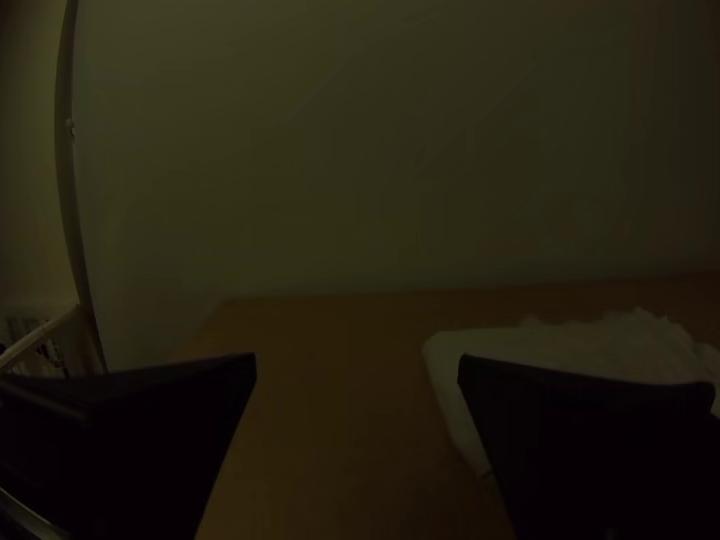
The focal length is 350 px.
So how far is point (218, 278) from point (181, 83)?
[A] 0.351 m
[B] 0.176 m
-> A
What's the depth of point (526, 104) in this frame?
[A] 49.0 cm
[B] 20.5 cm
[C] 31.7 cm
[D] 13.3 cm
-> A
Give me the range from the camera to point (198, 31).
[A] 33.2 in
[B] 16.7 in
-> B
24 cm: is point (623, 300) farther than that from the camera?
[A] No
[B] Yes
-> B
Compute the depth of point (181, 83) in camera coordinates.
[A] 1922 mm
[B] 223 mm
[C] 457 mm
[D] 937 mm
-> C
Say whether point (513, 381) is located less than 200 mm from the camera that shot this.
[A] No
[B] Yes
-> B
